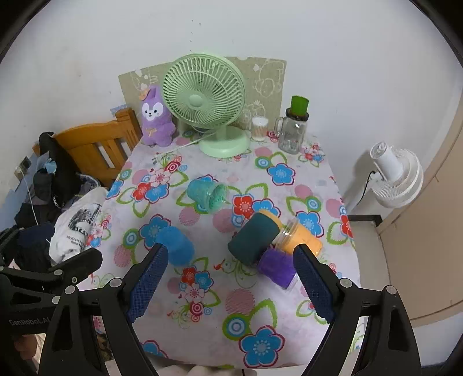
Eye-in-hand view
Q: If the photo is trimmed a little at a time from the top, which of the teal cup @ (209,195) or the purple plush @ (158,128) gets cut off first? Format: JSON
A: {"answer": "the purple plush"}
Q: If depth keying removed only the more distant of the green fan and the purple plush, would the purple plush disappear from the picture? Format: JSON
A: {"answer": "yes"}
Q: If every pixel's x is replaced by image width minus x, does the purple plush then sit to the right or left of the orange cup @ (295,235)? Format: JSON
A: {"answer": "right"}
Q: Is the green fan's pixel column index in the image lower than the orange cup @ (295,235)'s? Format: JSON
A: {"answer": "yes"}
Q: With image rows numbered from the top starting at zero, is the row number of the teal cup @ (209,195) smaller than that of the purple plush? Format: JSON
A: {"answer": "no"}
